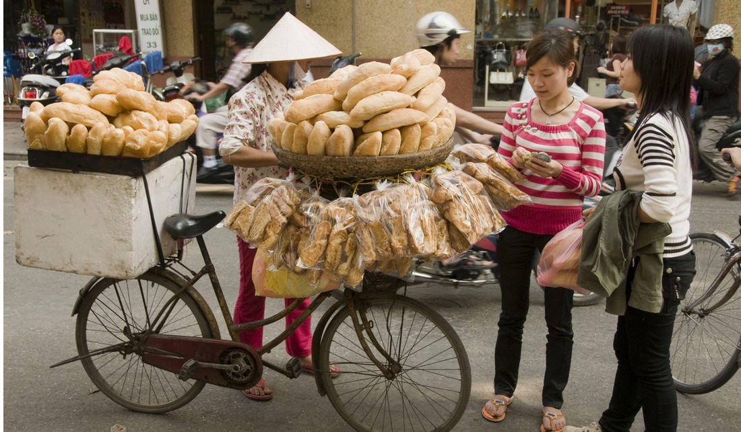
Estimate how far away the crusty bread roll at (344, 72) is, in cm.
284.4
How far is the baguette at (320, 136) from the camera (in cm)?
254.9
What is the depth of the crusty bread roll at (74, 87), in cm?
304.9
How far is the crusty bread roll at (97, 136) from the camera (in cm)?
283.6
